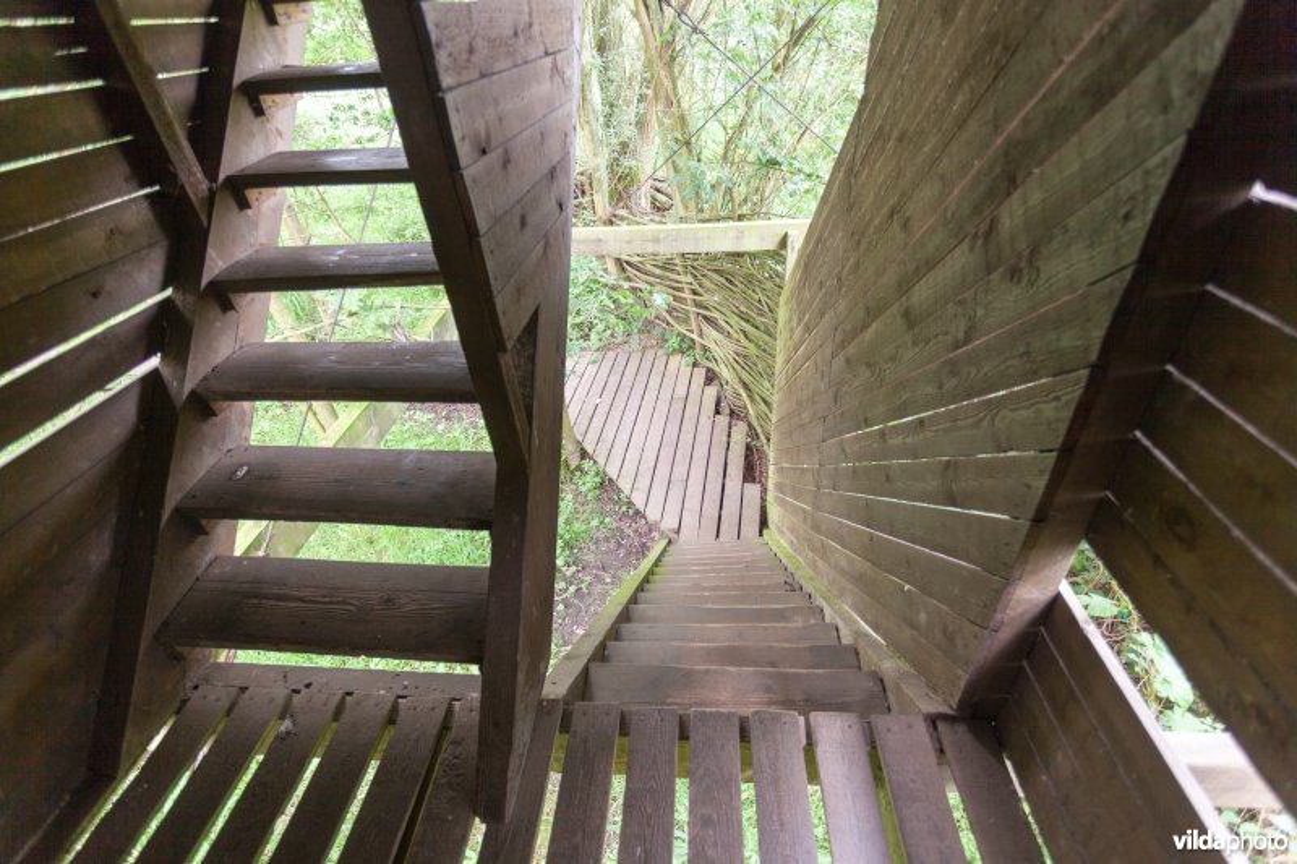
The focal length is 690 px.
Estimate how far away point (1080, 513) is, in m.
1.17
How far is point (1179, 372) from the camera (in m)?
1.01
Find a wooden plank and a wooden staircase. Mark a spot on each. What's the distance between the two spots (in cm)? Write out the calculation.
Wooden plank: pixel (333, 608), depth ≈ 158.8 cm
Wooden staircase: pixel (730, 642), depth ≈ 224.7 cm
Offset across the image ≈ 103.7 cm
Depth offset = 224.7 − 158.8 = 65.9 cm
Total distance = √(offset across the image² + depth offset²) = √(103.7² + 65.9²) = 122.9 cm
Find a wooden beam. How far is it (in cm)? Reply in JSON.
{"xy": [688, 237], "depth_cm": 385.8}
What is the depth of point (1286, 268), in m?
0.88
